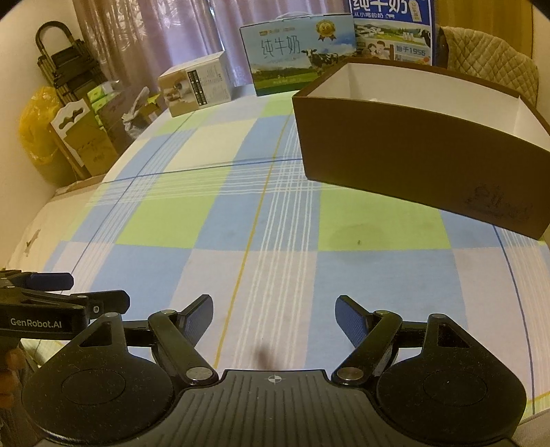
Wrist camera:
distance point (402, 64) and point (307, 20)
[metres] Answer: about 0.271 metres
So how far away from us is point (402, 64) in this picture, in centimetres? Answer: about 33.3 centimetres
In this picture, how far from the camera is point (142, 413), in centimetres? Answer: about 3.9 centimetres
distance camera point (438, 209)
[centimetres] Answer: about 26.3 centimetres
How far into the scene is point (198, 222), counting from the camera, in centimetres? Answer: about 32.7 centimetres
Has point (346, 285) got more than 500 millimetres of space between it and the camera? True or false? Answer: false
